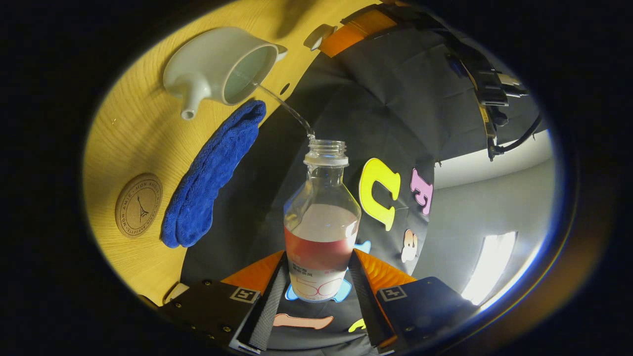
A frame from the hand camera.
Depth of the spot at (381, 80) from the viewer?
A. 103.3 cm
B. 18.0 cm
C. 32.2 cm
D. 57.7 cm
D. 57.7 cm
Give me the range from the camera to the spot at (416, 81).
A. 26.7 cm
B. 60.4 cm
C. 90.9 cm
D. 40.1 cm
B. 60.4 cm
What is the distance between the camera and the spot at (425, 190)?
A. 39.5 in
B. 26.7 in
A. 39.5 in
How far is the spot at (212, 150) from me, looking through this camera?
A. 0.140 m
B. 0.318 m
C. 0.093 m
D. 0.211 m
D. 0.211 m
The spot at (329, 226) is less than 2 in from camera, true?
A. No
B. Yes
A. No
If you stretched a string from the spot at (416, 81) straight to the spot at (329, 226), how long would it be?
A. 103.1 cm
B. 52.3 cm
A. 103.1 cm
